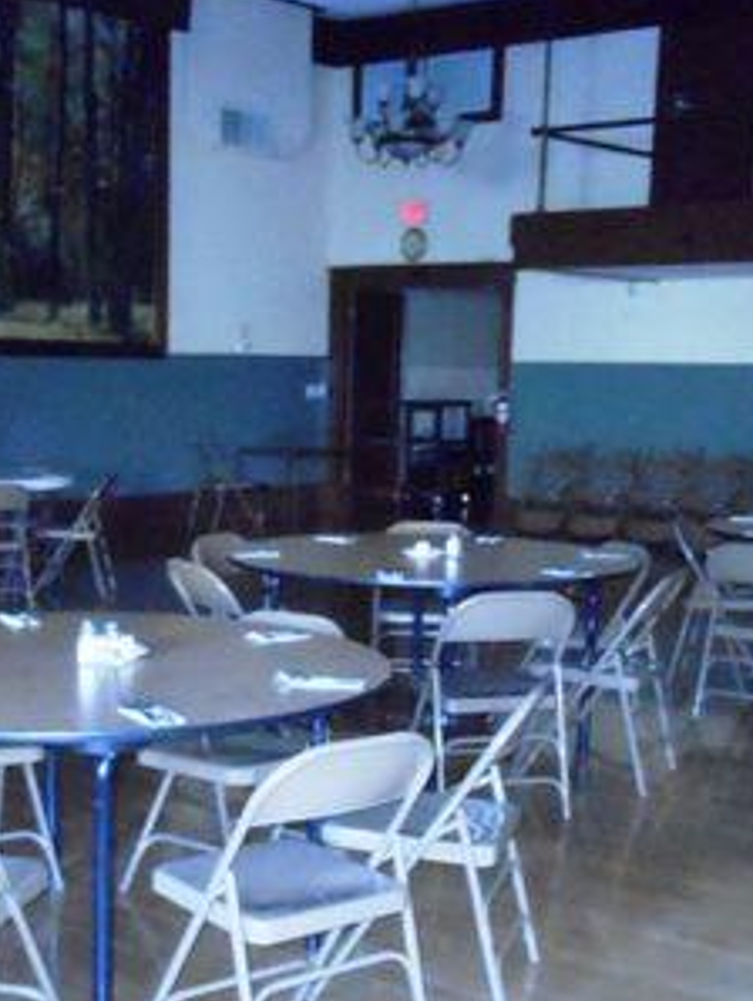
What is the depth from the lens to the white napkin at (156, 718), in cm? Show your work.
Edges: (123, 716), (185, 717)
Physical size parallel to the image plane ≈ 12.6 cm
Apparent size = √((185 − 123)² + (717 − 716)²) = 62 px
Focal length ≈ 1530 px
Depth = focal length × physical size / apparent size = 1530 × 12.6 / 62 = 310.9 cm
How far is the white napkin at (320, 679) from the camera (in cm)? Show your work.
Edges: (273, 678), (368, 685)
Physical size parallel to the image plane ≈ 21.3 cm
Apparent size = √((368 − 273)² + (685 − 678)²) = 95 px
Depth = focal length × physical size / apparent size = 1530 × 21.3 / 95 = 343.0 cm
